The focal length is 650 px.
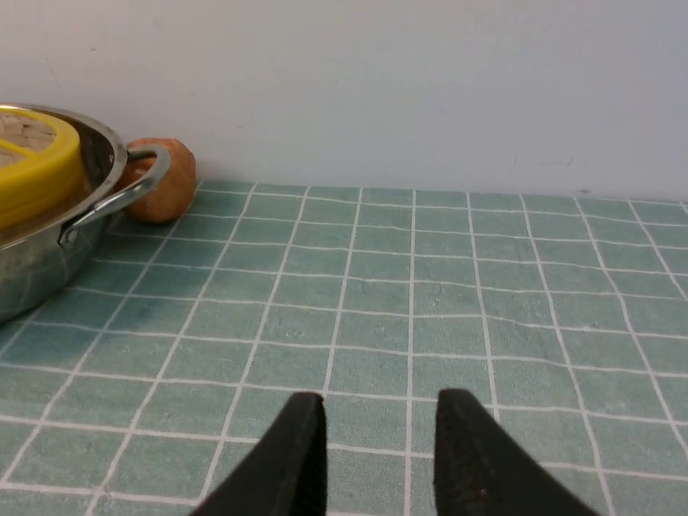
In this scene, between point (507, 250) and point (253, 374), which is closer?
point (253, 374)

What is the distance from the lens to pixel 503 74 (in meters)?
0.503

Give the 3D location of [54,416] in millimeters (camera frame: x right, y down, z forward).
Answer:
(-149, 82, 340)

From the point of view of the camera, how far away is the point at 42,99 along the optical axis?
22.26 inches

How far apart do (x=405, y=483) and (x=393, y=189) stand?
321 millimetres

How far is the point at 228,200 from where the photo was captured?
55.5 centimetres

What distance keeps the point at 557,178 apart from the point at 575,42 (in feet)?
0.366

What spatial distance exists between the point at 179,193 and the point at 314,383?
0.715ft

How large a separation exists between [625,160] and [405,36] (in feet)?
0.675

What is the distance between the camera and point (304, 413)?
0.104 meters

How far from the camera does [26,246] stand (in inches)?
14.58

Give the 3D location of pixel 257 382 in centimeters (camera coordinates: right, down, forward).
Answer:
(-4.8, 6.9, 36.0)

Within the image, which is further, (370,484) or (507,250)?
(507,250)

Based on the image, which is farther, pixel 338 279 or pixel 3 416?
pixel 338 279

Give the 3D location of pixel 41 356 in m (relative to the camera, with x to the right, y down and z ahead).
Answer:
(-0.173, 0.057, 0.379)

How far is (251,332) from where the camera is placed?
1.305 ft

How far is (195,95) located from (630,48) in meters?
0.341

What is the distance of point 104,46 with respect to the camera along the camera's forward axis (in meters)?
0.531

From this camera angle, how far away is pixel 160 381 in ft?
1.183

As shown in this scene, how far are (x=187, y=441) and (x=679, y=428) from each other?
24.6 centimetres

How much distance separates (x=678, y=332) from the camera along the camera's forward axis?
15.35 inches
